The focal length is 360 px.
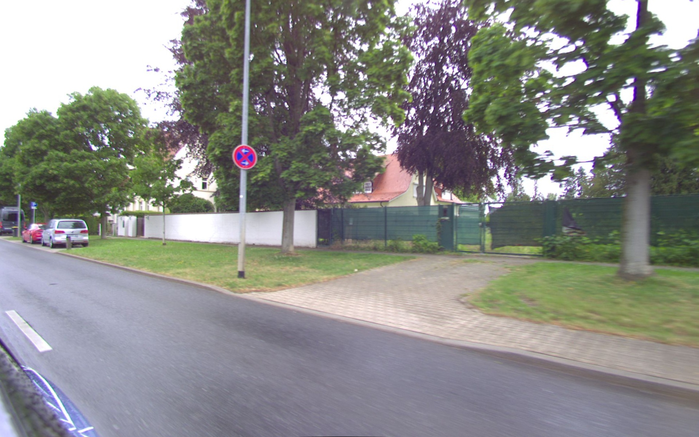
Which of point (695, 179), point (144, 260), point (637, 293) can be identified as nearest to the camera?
point (637, 293)

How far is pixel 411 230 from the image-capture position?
49.2ft

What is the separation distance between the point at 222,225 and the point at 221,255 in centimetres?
906

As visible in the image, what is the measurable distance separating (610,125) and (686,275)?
3.54 meters

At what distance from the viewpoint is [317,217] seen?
18.6 meters

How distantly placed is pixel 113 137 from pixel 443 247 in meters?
24.9

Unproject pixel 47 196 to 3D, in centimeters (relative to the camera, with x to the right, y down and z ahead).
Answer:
(-2126, -142, 2604)

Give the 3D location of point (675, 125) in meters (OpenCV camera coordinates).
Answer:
(4.81, -1.30, 5.28)

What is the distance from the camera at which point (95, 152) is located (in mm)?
29116

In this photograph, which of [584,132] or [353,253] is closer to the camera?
[584,132]

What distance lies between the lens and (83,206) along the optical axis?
25.9 metres

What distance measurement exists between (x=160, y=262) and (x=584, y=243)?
13.9m

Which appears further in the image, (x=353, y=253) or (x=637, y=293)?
(x=353, y=253)

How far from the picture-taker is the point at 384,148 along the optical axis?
41.0 ft

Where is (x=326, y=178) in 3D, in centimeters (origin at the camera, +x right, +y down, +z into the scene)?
(-51, -109, 1048)

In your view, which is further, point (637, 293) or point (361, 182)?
point (361, 182)

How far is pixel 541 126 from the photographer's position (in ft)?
22.4

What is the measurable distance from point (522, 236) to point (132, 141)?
30.7 m

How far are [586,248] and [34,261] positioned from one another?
20.7 m

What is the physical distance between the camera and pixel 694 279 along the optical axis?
6.48 meters

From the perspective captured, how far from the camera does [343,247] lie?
17.1 meters

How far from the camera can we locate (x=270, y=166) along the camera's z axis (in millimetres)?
10742

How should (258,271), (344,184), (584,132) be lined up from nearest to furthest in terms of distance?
(584,132)
(258,271)
(344,184)
